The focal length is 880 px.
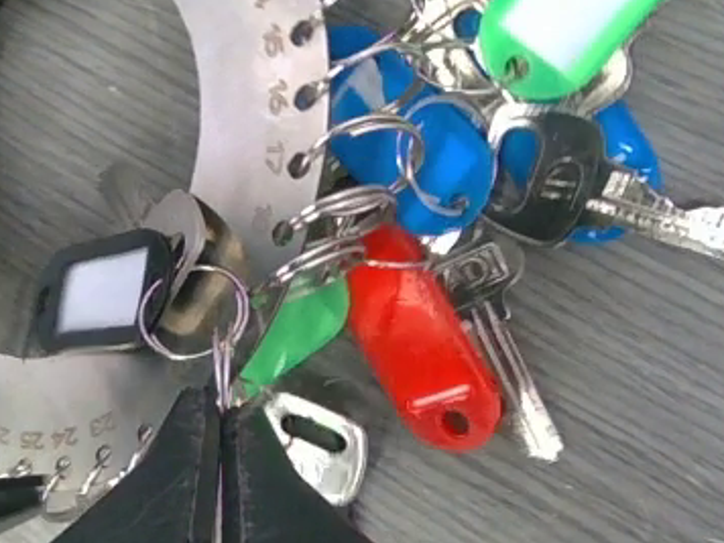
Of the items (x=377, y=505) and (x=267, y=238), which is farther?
(x=377, y=505)

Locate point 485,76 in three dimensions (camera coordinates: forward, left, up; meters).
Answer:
(0.158, -0.020, 0.034)

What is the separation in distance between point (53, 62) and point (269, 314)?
0.301ft

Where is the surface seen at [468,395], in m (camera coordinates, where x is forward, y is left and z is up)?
(0.162, -0.019, -0.023)

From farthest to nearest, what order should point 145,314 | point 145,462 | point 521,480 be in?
point 521,480 → point 145,314 → point 145,462

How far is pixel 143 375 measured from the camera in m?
0.165

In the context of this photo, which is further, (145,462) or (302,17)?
(302,17)

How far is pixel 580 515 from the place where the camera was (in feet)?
0.562

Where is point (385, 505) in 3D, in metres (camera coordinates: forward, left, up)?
(0.184, -0.004, -0.049)

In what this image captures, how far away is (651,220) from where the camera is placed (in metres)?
0.158

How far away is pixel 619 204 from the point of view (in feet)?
0.510

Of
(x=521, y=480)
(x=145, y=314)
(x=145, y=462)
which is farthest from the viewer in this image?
(x=521, y=480)

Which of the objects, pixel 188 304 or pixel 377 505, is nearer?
pixel 188 304

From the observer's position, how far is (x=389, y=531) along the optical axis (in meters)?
0.185

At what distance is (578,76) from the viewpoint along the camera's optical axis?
0.150m

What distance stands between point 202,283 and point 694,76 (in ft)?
0.293

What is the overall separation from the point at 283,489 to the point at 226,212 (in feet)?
0.229

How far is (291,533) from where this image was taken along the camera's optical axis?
86mm

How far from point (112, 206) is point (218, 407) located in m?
0.081

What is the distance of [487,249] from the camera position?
0.165 metres

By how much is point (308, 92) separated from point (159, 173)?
0.177ft

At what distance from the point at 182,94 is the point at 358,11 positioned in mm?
43

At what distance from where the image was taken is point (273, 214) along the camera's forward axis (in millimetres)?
154
